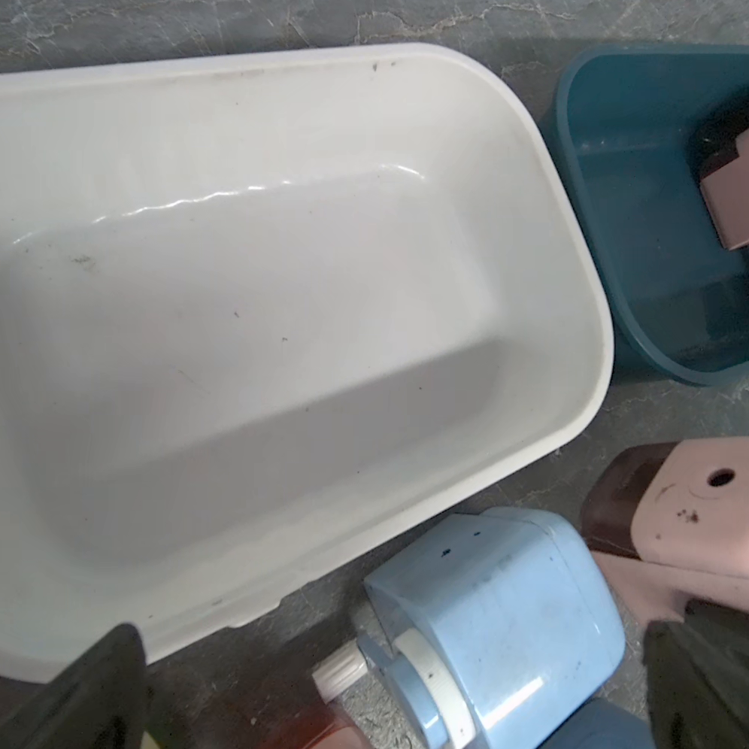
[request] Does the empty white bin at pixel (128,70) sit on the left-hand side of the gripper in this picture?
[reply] Yes
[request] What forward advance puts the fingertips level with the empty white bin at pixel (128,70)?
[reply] ~4.8 in
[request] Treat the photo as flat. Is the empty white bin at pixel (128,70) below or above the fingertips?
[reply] Above
